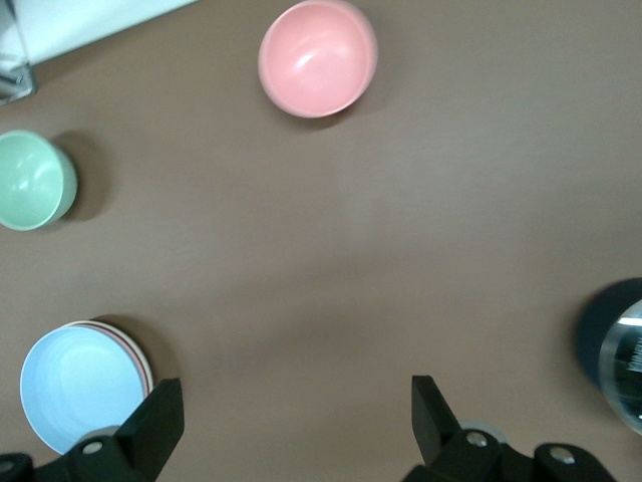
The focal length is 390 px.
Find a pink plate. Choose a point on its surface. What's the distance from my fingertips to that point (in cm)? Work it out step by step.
Where the fingertips would meet: pixel (297, 384), depth ≈ 16.4 cm
Pink plate: pixel (317, 55), depth ≈ 49.1 cm
Ahead = object depth − fingertip depth = 49.1 − 16.4 = 32.7 cm
Right of the fingertips ≈ 0.3 cm
Down from the fingertips ≈ -29.7 cm
Straight-line distance = √(ahead² + right² + down²) = √(32.7² + 0.3² + (-29.7)²) = 44.2 cm
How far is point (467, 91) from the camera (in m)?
0.479
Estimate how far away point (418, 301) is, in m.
0.508
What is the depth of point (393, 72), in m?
0.491
